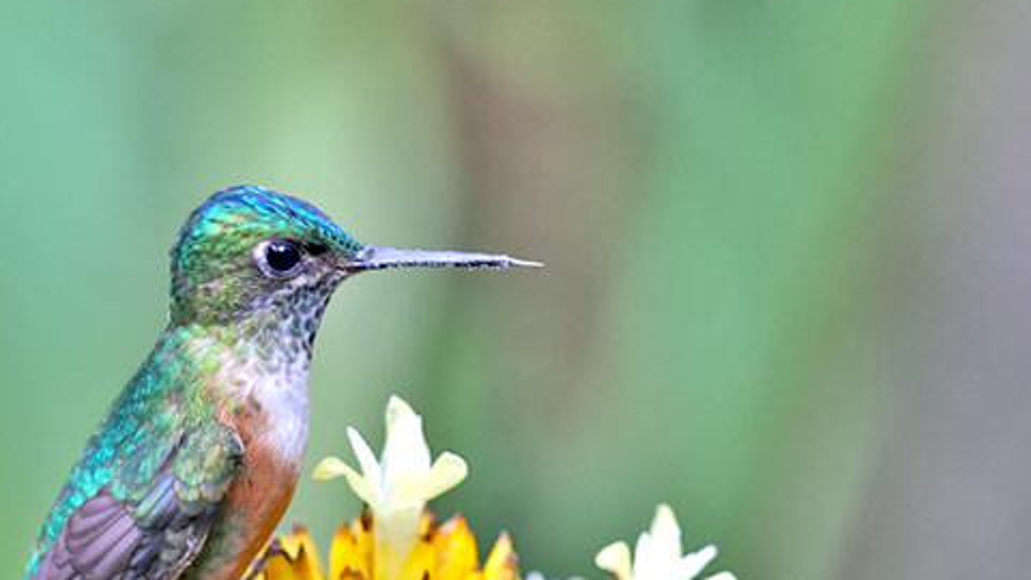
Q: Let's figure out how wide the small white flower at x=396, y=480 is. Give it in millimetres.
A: Somewhere near 14 mm.
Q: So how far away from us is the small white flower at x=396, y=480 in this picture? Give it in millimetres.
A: Around 243 mm.
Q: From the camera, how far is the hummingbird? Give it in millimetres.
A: That's 227 mm.
